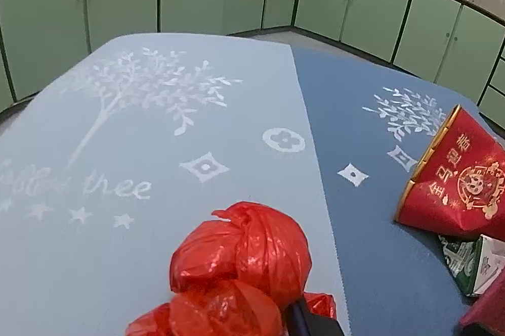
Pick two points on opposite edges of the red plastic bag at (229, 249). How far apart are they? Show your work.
Real size ≈ 4.5 cm
Edges: (182, 242), (310, 261)
Size in pixels = √((310 − 182)² + (261 − 242)²) = 129 px
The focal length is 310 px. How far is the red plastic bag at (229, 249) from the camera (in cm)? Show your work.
Depth = focal length × real size ÷ size in pixels = 310 × 4.5 ÷ 129 = 10.8 cm
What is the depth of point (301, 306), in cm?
9.8
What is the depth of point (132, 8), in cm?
126.8
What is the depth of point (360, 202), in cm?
19.0
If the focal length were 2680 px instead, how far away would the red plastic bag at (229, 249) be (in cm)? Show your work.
Depth = focal length × real size ÷ size in pixels = 2680 × 4.5 ÷ 129 = 93.5 cm
